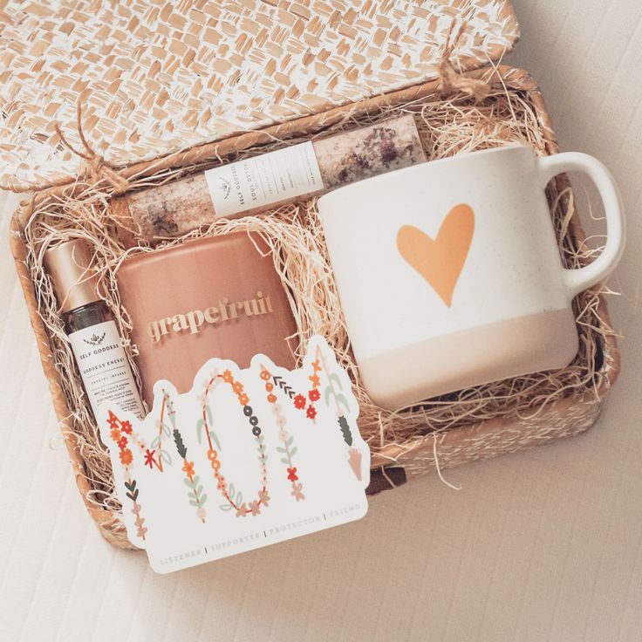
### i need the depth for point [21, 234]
About 49.3 cm.

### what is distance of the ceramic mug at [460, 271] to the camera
About 42.7 cm.

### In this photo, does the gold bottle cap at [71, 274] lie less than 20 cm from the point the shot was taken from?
No.

